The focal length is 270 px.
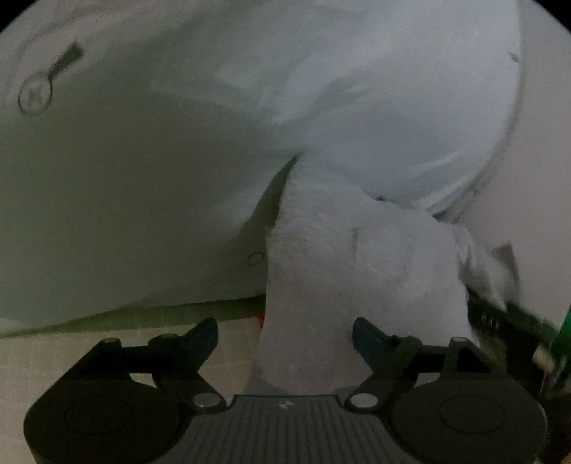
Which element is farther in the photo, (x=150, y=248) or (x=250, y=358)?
(x=250, y=358)

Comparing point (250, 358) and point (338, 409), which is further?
point (250, 358)

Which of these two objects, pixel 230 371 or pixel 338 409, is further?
pixel 230 371

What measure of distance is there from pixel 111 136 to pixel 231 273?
0.222 meters

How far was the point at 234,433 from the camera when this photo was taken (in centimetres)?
4.7

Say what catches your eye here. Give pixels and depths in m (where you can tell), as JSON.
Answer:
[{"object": "pale bed sheet", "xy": [178, 186], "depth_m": 0.221}, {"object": "grey knit garment", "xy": [321, 271]}]

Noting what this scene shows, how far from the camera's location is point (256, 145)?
0.710ft

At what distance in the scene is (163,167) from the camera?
0.652 ft

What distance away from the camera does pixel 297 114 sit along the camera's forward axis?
0.659 feet

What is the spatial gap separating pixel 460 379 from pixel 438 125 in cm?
27.8

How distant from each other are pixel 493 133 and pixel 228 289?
432mm

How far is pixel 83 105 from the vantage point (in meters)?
0.121

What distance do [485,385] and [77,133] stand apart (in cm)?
25.8

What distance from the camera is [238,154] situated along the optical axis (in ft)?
0.716

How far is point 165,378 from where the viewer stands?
0.067m

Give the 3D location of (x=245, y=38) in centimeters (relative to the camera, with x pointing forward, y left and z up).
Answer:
(13.8, 2.9, 15.2)

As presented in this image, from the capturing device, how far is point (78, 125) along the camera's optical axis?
0.130 metres

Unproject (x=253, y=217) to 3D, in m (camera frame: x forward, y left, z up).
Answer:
(0.283, 0.036, 0.041)
